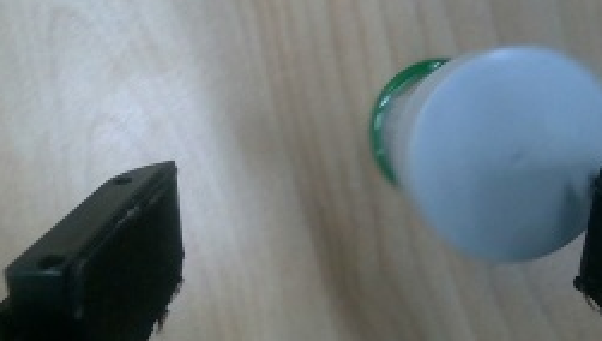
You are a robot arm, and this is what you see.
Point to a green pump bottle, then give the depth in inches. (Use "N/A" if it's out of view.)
N/A
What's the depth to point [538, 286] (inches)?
6.1
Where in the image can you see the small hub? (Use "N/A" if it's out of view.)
N/A
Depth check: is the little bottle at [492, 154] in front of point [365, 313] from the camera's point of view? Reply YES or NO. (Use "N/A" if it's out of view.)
YES
